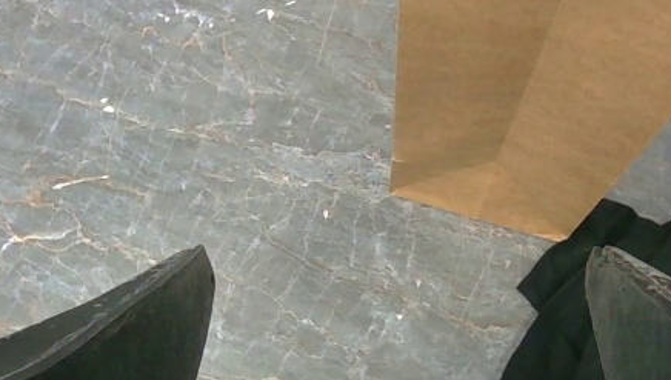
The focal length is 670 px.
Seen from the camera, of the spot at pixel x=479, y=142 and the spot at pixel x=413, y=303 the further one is the spot at pixel x=413, y=303.
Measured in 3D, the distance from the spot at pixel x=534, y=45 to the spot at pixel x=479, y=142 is 9.2 centimetres.
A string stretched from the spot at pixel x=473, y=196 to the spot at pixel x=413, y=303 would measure 7.5 centimetres.
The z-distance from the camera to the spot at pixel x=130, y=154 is 44.5 centimetres.
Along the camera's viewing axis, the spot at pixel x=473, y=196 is 39.8 centimetres out.
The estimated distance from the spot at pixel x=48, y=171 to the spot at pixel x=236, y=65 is 13.8 centimetres.
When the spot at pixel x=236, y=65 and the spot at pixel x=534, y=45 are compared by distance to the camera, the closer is the spot at pixel x=534, y=45.
